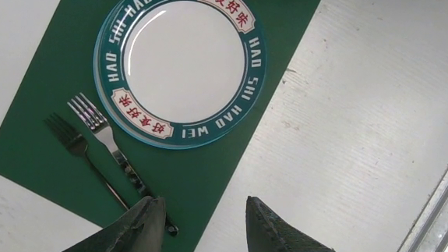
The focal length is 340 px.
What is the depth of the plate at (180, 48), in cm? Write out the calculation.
Physical size ≈ 20.9 cm
Edges: (108, 113), (251, 11)
Size in pixels = √((251 - 108)² + (113 - 11)²) = 176 px
Distance = focal length × physical size / size in pixels = 340 × 20.9 / 176 = 40.4 cm
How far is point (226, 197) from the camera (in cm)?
42.9
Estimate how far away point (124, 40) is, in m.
0.410
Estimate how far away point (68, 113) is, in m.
0.425
